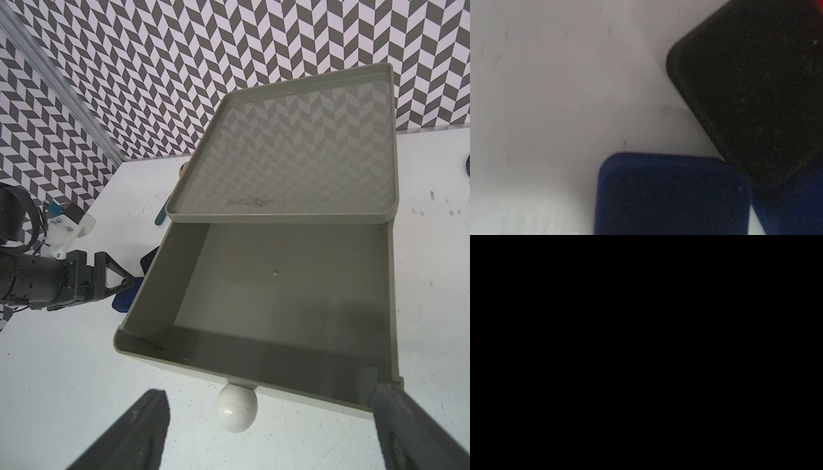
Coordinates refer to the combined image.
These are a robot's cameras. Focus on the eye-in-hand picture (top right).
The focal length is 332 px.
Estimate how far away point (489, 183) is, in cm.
12.9
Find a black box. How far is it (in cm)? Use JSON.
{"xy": [768, 79], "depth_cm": 11.8}
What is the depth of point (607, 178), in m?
0.114
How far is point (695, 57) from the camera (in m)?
0.114
